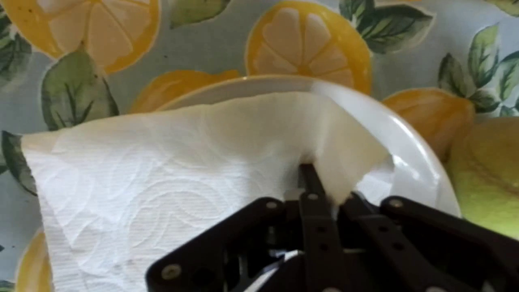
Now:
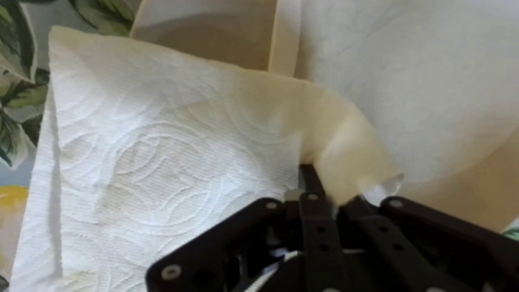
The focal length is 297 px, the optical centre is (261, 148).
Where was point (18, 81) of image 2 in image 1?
out of view
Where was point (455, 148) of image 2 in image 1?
hidden
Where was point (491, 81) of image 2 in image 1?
hidden
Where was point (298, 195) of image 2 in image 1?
on the gripper
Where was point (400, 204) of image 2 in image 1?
on the gripper
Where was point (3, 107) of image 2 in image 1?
out of view
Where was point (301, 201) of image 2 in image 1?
on the gripper
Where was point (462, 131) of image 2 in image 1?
hidden
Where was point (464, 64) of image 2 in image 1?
hidden
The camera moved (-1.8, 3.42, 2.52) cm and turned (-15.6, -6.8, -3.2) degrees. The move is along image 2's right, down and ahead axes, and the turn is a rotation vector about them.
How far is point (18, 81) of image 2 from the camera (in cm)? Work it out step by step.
Same point in image 1: out of view, so can't triangulate
Depth ≈ 15.9 cm
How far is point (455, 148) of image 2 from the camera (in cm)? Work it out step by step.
Same point in image 1: hidden, so can't triangulate
Depth ≈ 17.9 cm
